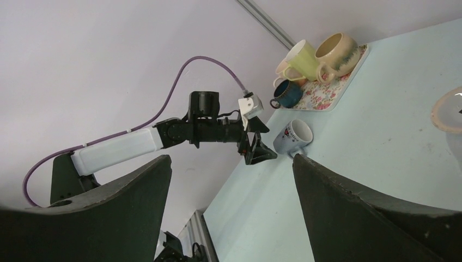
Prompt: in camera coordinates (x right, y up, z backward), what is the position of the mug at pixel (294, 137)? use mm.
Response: 150, -14, -574

